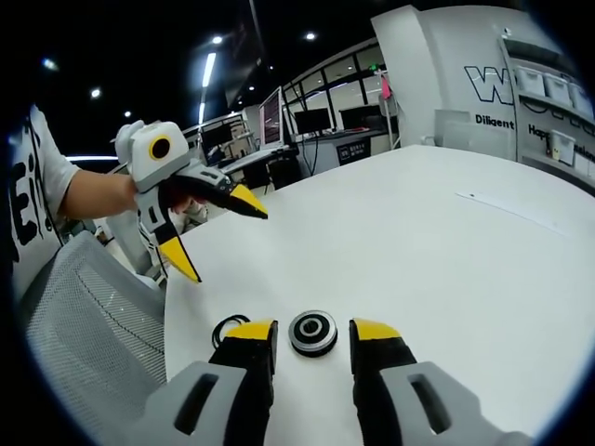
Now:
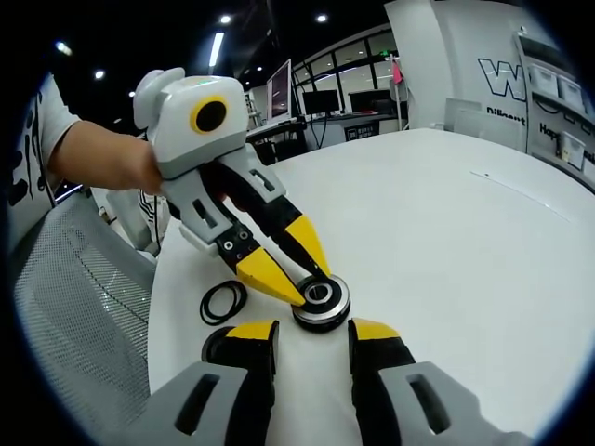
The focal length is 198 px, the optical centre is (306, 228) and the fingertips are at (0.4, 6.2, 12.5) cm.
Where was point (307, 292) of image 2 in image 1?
[301, 326]
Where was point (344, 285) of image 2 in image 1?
[332, 320]
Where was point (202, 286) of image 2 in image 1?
[211, 316]
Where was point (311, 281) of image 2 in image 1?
[305, 316]
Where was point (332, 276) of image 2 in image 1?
[322, 312]
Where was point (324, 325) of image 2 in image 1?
[317, 352]
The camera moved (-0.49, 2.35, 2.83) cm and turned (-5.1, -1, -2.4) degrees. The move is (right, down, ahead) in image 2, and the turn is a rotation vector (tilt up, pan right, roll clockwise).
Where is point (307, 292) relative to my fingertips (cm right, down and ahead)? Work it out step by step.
Same point in image 1: (301, 326)
Lens distortion: too large to triangulate
Depth ≈ 13.2 cm
Right of the camera = (x − centre x) × depth / focal length = (307 − 306) × 13.2 / 198 = 0.1 cm
Down from the camera = (y − centre y) × depth / focal length = (292 − 228) × 13.2 / 198 = 4.3 cm
From the fingertips = (right, down, depth) − fingertips = (0.1, 4.3, 13.2) − (0.4, 6.2, 12.5) = (-0.3, -1.9, 0.7) cm
Between the fingers? maybe
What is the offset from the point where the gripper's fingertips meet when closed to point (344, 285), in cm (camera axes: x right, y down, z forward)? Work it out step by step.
Same point in image 1: (332, 320)
Lens distortion: too large to triangulate
Depth ≈ 13.1 cm
Right of the camera ≈ 2.6 cm
Down from the camera ≈ 4.0 cm
From the fingertips = (right, down, depth) − fingertips = (2.6, 4.0, 13.1) − (0.4, 6.2, 12.5) = (2.2, -2.2, 0.6) cm
Between the fingers? no
